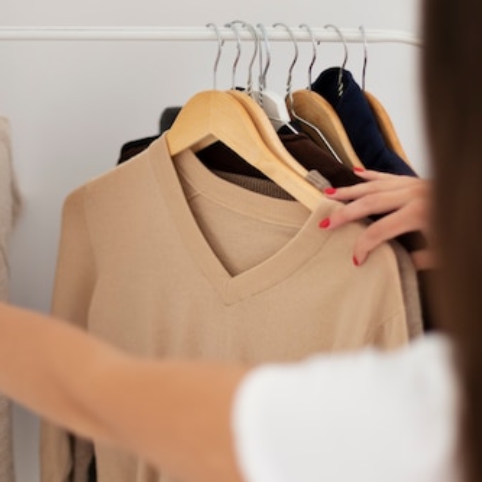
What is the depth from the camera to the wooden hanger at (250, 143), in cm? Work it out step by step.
Edges: (164, 136), (327, 200)
True size across the view ≈ 18.2 cm
Size in pixels = √((327 − 164)² + (200 − 136)²) = 175 px
Focal length ≈ 840 px
Depth = focal length × true size ÷ size in pixels = 840 × 18.2 ÷ 175 = 87.4 cm
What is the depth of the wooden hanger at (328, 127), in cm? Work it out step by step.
Edges: (291, 95), (364, 169)
True size across the view ≈ 11.7 cm
Size in pixels = √((364 − 291)² + (169 − 95)²) = 104 px
Depth = focal length × true size ÷ size in pixels = 840 × 11.7 ÷ 104 = 94.5 cm
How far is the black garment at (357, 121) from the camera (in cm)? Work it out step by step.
Edges: (325, 69), (397, 174)
True size across the view ≈ 14.4 cm
Size in pixels = √((397 − 325)² + (174 − 69)²) = 127 px
Depth = focal length × true size ÷ size in pixels = 840 × 14.4 ÷ 127 = 95.2 cm
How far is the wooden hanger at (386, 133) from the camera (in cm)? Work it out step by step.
Edges: (363, 90), (410, 166)
True size across the view ≈ 10.3 cm
Size in pixels = √((410 − 363)² + (166 − 90)²) = 89 px
Depth = focal length × true size ÷ size in pixels = 840 × 10.3 ÷ 89 = 97.2 cm
